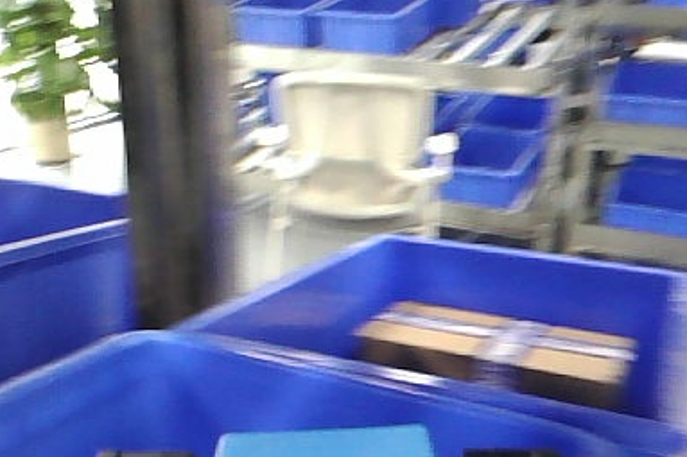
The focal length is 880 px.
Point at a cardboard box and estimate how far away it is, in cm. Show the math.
Pixel: (576, 366)
Edges: (364, 323), (626, 375)
Span in the image = √((626 - 364)² + (375 - 323)²) = 267 px
Real span ≈ 26.2 cm
Depth = focal length × real span / span in the image = 880 × 26.2 / 267 = 86.4 cm
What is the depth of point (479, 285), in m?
0.97
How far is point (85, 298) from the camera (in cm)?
92.3
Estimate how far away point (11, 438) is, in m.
0.50
